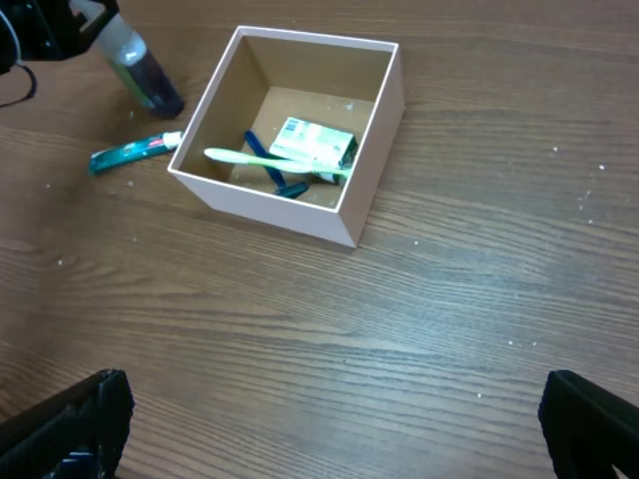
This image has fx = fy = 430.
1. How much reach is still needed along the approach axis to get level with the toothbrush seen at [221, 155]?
39.3 centimeters.
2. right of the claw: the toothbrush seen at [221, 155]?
No.
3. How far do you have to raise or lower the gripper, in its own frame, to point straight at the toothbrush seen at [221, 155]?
Down 4.2 centimeters.
